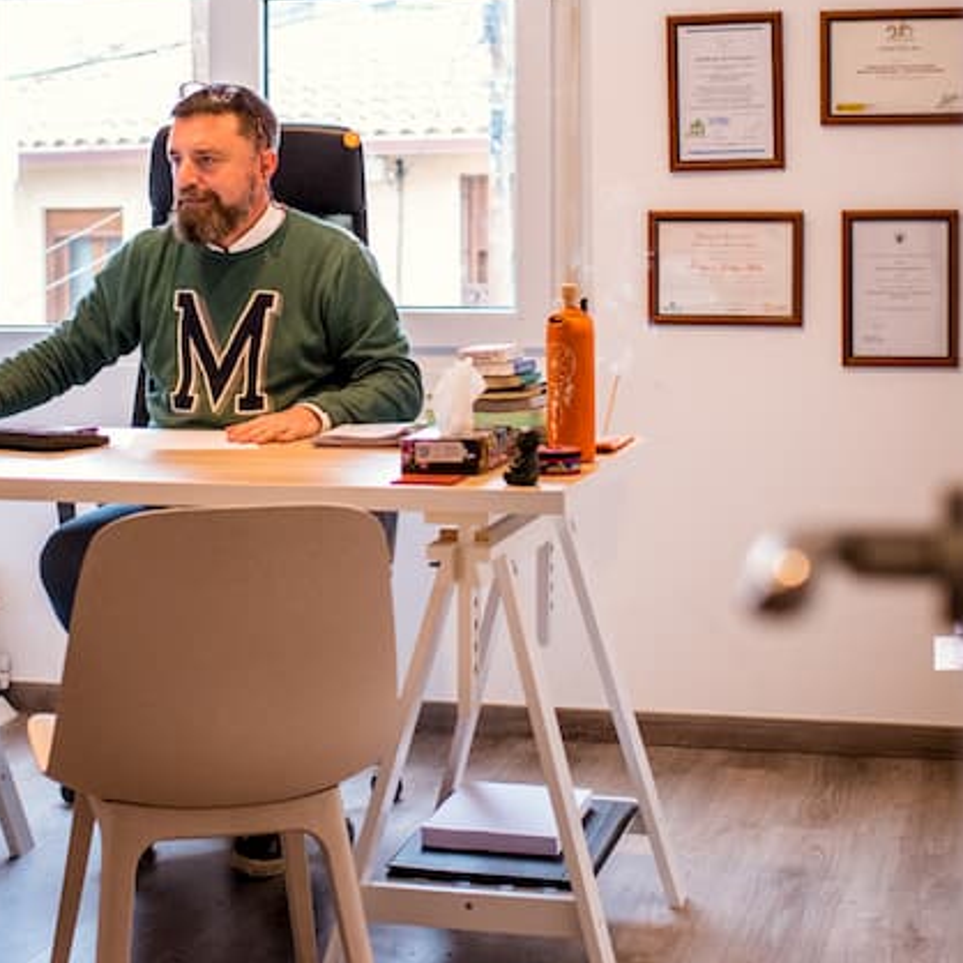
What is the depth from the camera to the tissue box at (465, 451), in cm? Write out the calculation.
Edges: (400, 452), (510, 453)
True size across the line of sight ≈ 14.8 cm
Apparent size = √((510 − 400)² + (453 − 452)²) = 110 px
Focal length ≈ 1830 px
Distance = focal length × true size / apparent size = 1830 × 14.8 / 110 = 246.2 cm
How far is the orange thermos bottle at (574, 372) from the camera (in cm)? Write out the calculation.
Edges: (571, 281), (571, 452)
True size across the line of sight ≈ 24.2 cm
Apparent size = 452 − 281 = 171 px
Distance = focal length × true size / apparent size = 1830 × 24.2 / 171 = 259.0 cm
